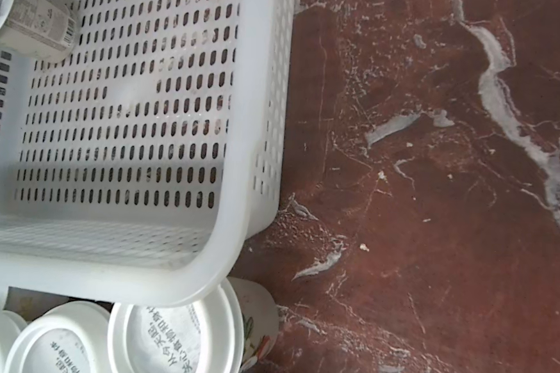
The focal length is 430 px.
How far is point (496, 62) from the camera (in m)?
0.233
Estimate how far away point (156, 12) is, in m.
0.340
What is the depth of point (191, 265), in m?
0.170
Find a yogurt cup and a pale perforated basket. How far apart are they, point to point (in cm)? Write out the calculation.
Yogurt cup: at (181, 350), depth ≈ 21.4 cm
Pale perforated basket: at (86, 177), depth ≈ 34.5 cm
Gap in the image plane ≈ 13.7 cm
Depth gap = 34.5 - 21.4 = 13.1 cm
Straight-line distance = sqrt(gap in the image plane^2 + depth gap^2) = sqrt(13.7^2 + 13.1^2) = 19.0 cm
